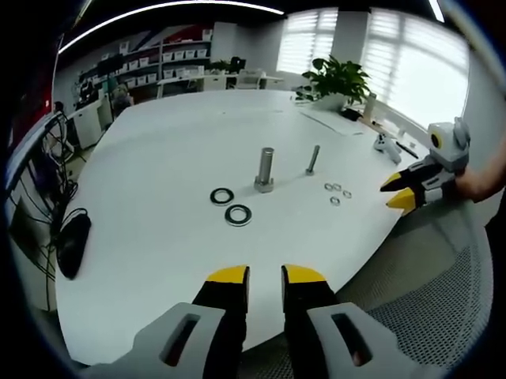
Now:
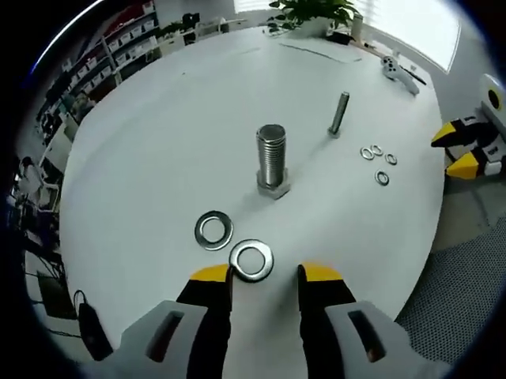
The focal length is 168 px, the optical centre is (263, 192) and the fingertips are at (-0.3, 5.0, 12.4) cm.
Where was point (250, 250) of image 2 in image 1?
[239, 210]
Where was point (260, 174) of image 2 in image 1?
[258, 175]
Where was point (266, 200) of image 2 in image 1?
[256, 192]
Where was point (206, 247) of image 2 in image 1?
[215, 203]
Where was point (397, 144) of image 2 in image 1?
[356, 187]
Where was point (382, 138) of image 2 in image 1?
[345, 181]
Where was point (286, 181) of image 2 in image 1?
[271, 184]
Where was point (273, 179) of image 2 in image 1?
[264, 178]
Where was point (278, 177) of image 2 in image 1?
[266, 177]
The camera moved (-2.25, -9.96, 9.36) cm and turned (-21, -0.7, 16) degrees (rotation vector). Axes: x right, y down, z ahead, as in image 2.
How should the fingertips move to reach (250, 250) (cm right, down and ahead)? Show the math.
Same point in image 1: (239, 210)
Lens distortion: small
Without the rotation = (239, 210) rotated by (21, 0.7, -16) degrees = (238, 154)
Disparity in y = 154 - 250 = -96 px
Pixels from centre = 154 - 192 = -38 px
Depth = (focal length · move down - pixels from centre · move ahead) / disparity = (168 · (-9.96) - (-38) · 9.36) / (-96) = (-1673.28 - (-355.68)) / (-96) = -1317.6 / (-96) = 13.7 cm
Right of the camera ≈ -1.1 cm
Down from the camera ≈ 4.9 cm
From the fingertips = (right, down, depth) - fingertips = (-1.1, 4.9, 13.7) - (-0.3, 5.0, 12.4) = (-0.8, -0.1, 1.3) cm
Between the fingers? maybe
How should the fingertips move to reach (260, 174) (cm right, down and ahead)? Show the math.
Same point in image 1: (258, 175)
Lens distortion: small
Without the rotation = (258, 175) rotated by (21, 0.7, -16) degrees = (245, 110)
Disparity in y = 110 - 174 = -64 px
Pixels from centre = 110 - 192 = -82 px
Depth = (focal length · move down - pixels from centre · move ahead) / disparity = (168 · (-9.96) - (-82) · 9.36) / (-64) = (-1673.28 - (-767.52)) / (-64) = -905.76 / (-64) = 14.2 cm
Right of the camera = (x - centre x) · depth / focal length = (260 - 263) · 14.2 / 168 = -0.3 cm
Down from the camera = (y - centre y) · depth / focal length = (174 - 192) · 14.2 / 168 = -1.5 cm
From the fingertips = (right, down, depth) - fingertips = (-0.3, -1.5, 14.2) - (-0.3, 5.0, 12.4) = (0.0, -6.5, 1.8) cm
Between the fingers? no
